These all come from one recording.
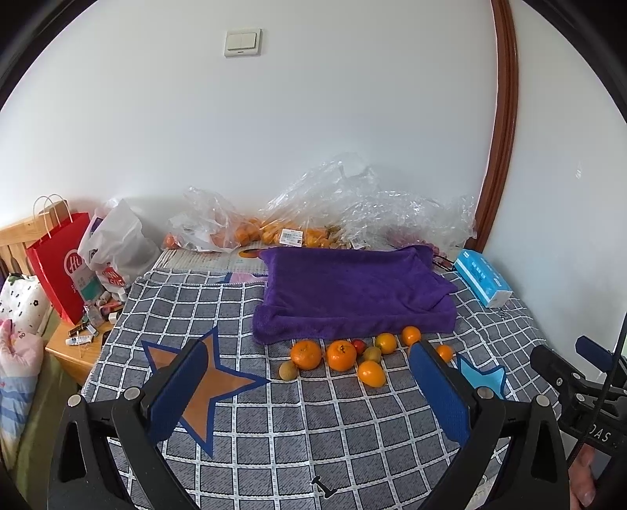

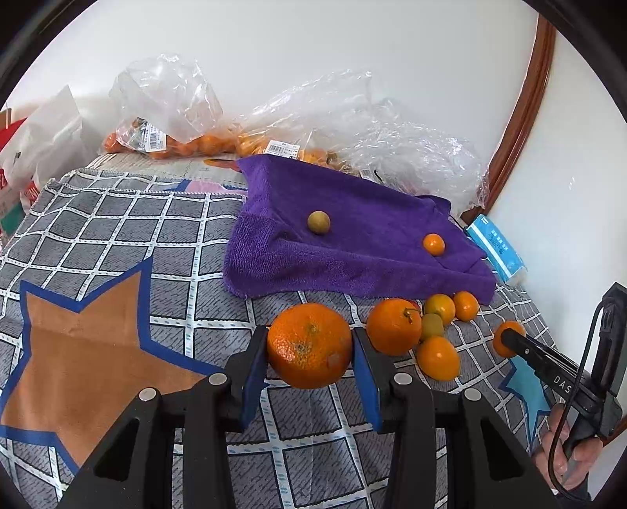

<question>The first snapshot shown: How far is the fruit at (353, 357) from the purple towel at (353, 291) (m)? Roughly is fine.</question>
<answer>Close to 0.17 metres.</answer>
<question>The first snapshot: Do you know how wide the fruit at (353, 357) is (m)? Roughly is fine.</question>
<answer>That'd be about 0.04 metres.</answer>
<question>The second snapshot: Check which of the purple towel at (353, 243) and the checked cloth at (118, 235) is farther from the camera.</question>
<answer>The more distant is the purple towel.</answer>
